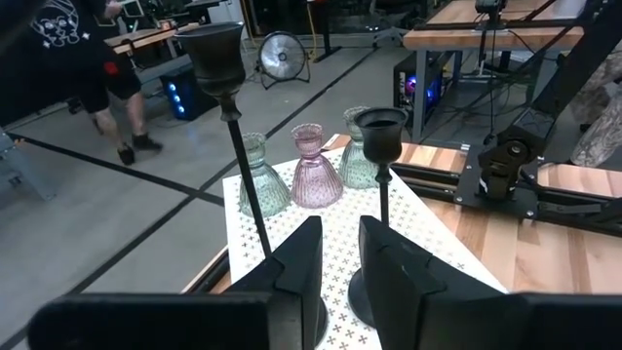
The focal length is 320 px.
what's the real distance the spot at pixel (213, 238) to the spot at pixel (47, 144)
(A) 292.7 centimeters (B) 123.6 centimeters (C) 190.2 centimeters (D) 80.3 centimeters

A

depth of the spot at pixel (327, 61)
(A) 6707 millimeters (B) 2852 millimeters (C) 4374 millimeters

C

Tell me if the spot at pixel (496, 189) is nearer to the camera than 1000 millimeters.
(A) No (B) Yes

B

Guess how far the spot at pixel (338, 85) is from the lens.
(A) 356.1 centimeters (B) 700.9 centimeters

A

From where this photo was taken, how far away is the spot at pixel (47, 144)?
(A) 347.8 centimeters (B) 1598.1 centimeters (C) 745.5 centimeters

A

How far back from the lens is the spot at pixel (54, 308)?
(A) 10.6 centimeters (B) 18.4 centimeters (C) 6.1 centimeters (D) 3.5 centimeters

D

